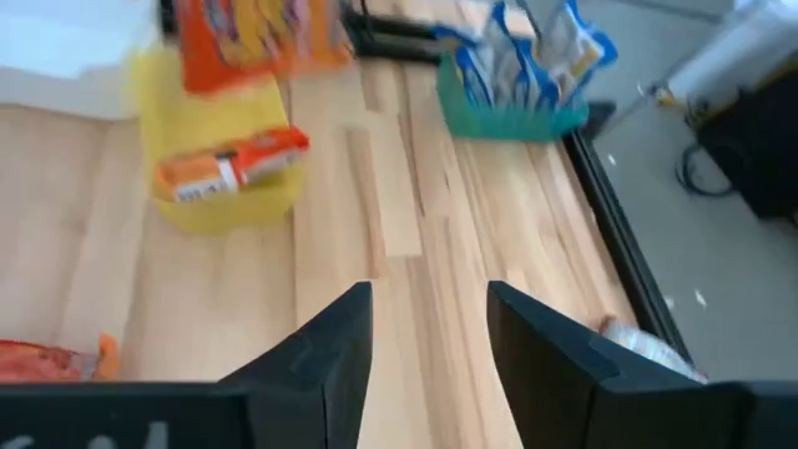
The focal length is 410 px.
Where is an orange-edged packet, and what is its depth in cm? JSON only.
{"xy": [197, 175], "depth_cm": 28.6}
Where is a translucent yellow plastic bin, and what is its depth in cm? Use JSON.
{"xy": [190, 124], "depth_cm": 44.0}
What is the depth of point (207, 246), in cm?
38.1
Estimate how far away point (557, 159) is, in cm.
57.0
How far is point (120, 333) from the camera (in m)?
0.328
